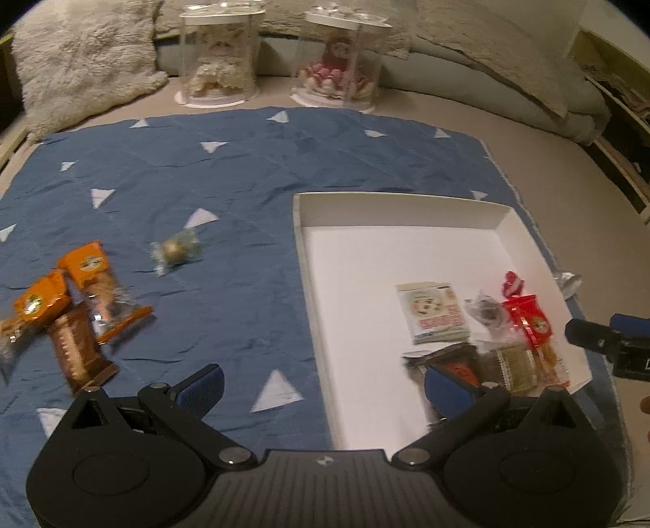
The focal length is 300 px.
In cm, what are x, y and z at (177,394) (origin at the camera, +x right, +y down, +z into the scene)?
(-5.2, 3.4, 9.5)

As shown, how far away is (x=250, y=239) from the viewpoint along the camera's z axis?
0.335 meters

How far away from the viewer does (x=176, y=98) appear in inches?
20.53

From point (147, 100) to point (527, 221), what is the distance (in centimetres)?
83.8

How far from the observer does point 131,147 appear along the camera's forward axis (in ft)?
1.240

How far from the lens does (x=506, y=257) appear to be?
1.275 ft

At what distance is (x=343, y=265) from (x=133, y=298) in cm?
22.2

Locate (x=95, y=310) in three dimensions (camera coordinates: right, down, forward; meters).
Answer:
(-0.212, 0.012, 0.224)

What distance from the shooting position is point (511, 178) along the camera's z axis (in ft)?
1.805

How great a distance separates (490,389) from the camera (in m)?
0.091

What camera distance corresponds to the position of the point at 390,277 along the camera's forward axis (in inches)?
13.07

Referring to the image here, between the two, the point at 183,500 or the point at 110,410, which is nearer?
the point at 183,500

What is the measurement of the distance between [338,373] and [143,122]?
0.539 meters

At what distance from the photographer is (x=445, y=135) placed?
0.540m

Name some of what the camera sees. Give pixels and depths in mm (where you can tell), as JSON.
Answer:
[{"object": "gold wrapped candy", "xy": [177, 252], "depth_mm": 298}, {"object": "clear wrapped candy", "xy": [486, 313]}, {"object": "red packet", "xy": [528, 321], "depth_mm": 302}, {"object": "brown bar", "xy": [77, 353], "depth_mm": 207}, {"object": "cookie packet", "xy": [433, 313], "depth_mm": 302}, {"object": "white tray", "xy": [309, 260]}]

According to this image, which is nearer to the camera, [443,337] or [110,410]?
[110,410]

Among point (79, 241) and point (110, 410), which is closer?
point (110, 410)

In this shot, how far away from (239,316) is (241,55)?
553mm
